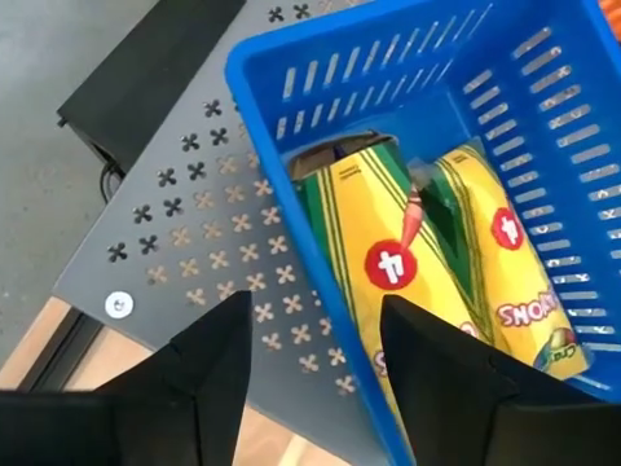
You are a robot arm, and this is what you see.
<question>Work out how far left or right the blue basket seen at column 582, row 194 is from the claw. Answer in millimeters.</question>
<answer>Right: 149 millimeters.</answer>
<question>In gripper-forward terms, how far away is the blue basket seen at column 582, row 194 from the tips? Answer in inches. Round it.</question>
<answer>About 4 inches.</answer>
